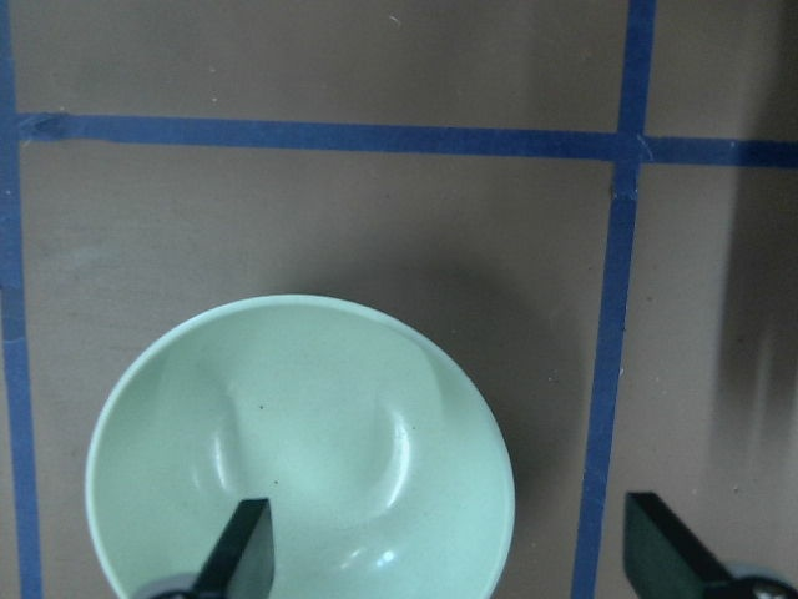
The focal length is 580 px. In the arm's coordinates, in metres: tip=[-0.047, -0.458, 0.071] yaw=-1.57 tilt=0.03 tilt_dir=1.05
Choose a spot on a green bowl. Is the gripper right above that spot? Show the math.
Green bowl: at (306, 402)
Spot straight below the gripper: (438, 444)
Gap right in the image: about -0.051 m
Gap up in the image: about 0.012 m
Image right, in the arm's axes = (cos(yaw), sin(yaw)) = (cos(-1.57), sin(-1.57)) = (0.001, -1.000)
Image up, in the arm's axes = (-sin(yaw), cos(yaw)) = (1.000, 0.001)
Move = gap right * image right + gap up * image up = -0.051 * (0.001, -1.000) + 0.012 * (1.000, 0.001) = (0.012, 0.051) m
Goal = tip + move = (-0.047, -0.458) + (0.012, 0.051) = (-0.035, -0.407) m
Length of the move = sqrt(0.012^2 + 0.051^2) = 0.052 m
Lined up (within 0.02 m)? 0.052 >= 0.02, so no
